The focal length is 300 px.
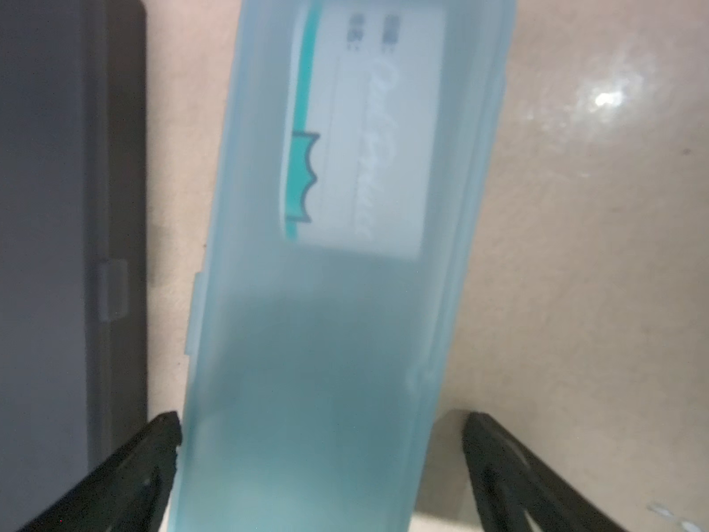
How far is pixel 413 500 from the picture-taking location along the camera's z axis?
103 millimetres

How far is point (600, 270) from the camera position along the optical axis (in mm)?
96

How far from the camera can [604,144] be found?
0.09 meters

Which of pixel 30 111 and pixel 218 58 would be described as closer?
pixel 30 111

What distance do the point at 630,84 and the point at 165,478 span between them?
0.555ft

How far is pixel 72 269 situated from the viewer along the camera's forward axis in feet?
0.26

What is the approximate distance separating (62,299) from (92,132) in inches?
1.84

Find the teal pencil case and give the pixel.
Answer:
(317,322)

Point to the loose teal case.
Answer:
[340, 299]

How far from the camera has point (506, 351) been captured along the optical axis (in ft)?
0.33

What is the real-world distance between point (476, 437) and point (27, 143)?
0.15m

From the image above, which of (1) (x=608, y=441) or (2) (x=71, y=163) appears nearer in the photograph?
(2) (x=71, y=163)

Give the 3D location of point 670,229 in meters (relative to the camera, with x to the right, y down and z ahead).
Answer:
(0.089, -0.010, 0.094)

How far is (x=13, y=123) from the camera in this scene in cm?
7.5

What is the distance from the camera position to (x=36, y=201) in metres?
0.08

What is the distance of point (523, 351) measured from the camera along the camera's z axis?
0.324ft

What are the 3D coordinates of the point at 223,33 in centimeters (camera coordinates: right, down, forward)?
(-4.4, -7.3, 9.5)

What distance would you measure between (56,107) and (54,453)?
0.312 ft
